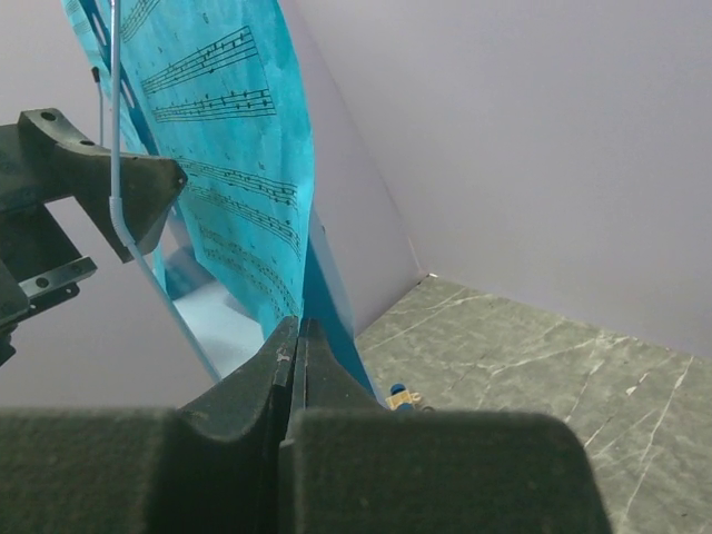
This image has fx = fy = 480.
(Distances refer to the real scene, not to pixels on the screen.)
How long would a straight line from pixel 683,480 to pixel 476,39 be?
59.5 cm.
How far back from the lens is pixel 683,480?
56.4 cm.
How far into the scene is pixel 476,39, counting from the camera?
67.2 cm.
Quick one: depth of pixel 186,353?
88.5 cm.
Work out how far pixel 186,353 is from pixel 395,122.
58.5 cm.
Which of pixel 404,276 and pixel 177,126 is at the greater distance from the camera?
Pixel 404,276.
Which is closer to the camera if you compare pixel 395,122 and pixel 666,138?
Pixel 666,138.
